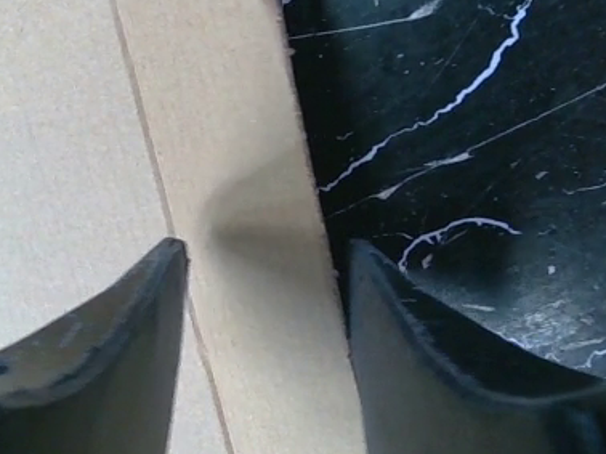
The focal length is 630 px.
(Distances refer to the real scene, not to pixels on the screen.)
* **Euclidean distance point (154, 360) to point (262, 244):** 6.6 centimetres
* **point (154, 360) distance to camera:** 9.6 centimetres
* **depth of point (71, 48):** 15.5 centimetres
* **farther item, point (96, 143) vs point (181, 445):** point (181, 445)
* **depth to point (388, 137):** 14.5 centimetres
